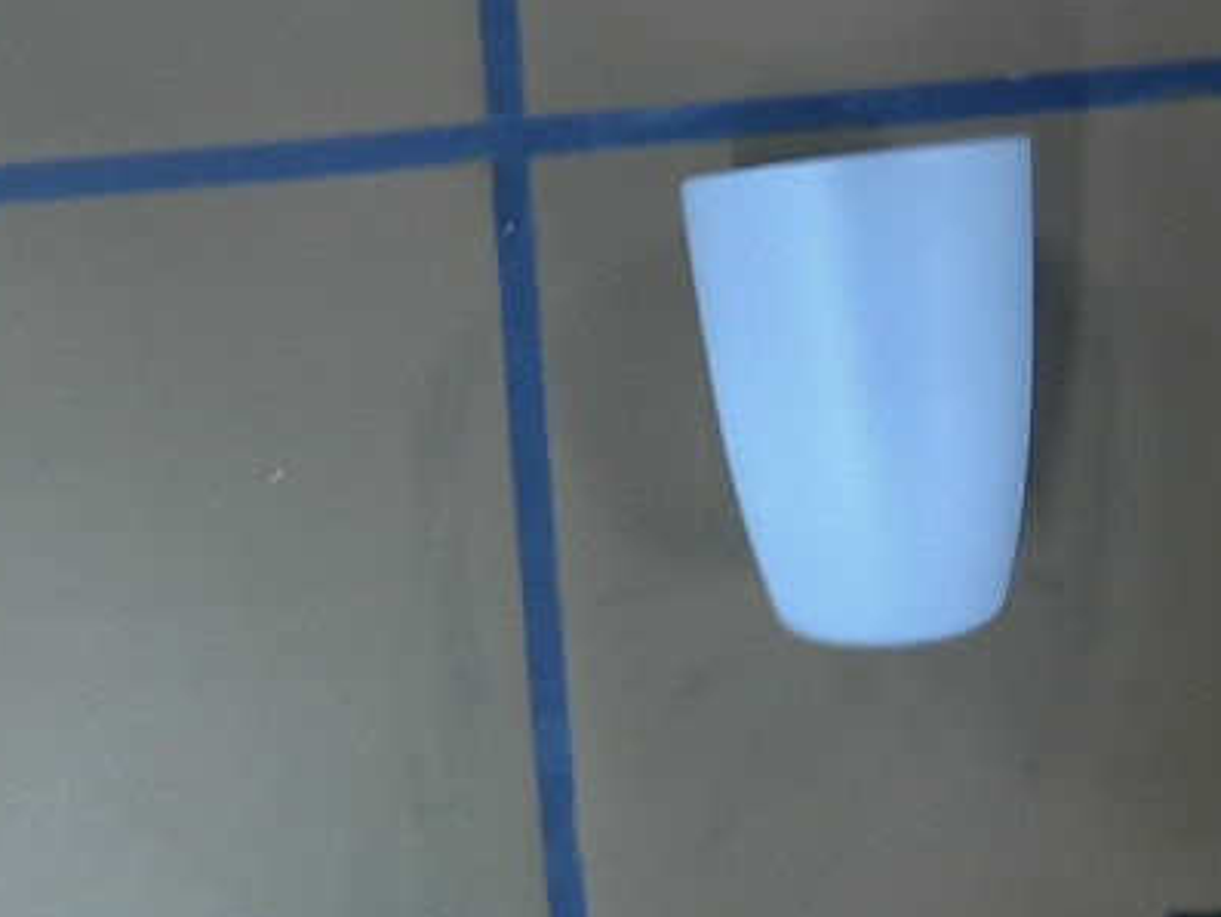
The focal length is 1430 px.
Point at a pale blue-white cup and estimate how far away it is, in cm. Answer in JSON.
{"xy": [865, 278], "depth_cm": 29.7}
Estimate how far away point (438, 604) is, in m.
0.373
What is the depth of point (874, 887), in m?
0.379
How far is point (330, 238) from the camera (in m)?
0.366
